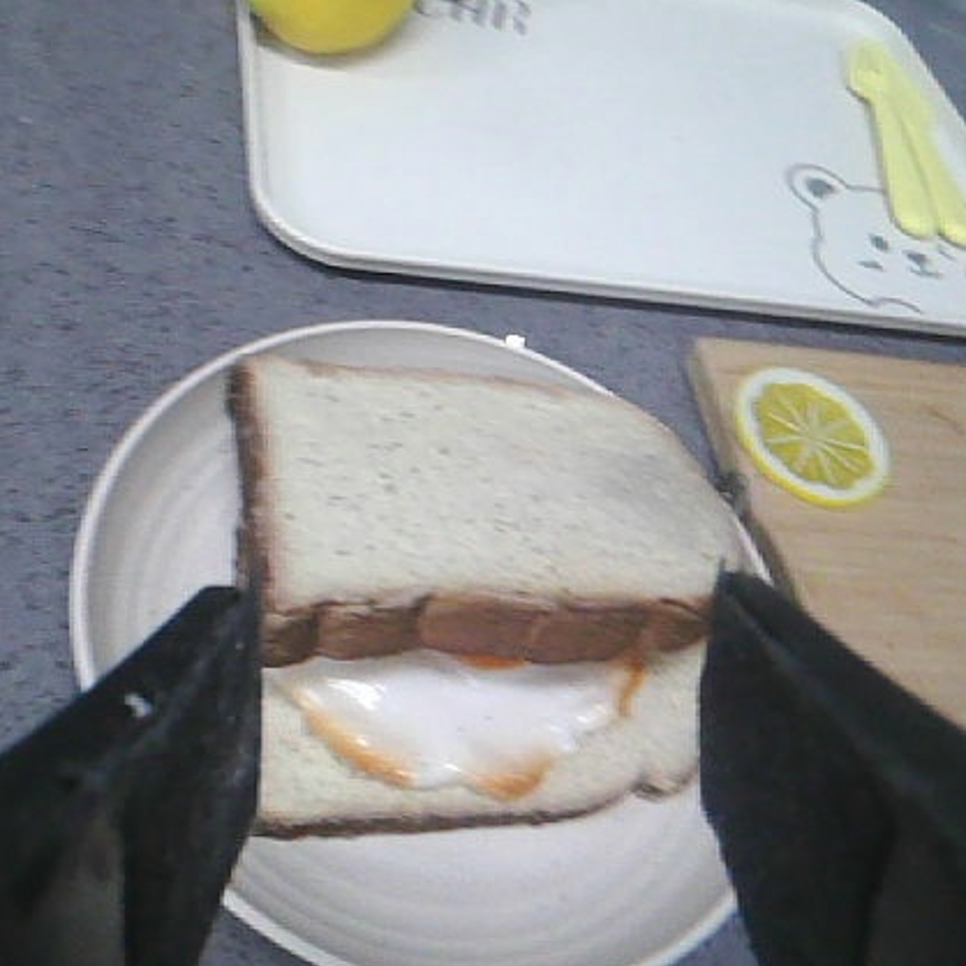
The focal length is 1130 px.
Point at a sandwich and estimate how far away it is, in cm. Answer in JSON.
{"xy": [484, 555], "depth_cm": 28.7}
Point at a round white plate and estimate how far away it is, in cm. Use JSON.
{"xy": [592, 902], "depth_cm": 28.5}
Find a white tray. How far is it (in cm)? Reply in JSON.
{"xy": [622, 121], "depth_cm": 52.8}
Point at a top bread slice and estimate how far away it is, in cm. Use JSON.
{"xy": [463, 514], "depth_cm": 29.8}
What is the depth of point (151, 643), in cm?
9.9
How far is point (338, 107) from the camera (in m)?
0.47
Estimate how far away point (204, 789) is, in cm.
9.6
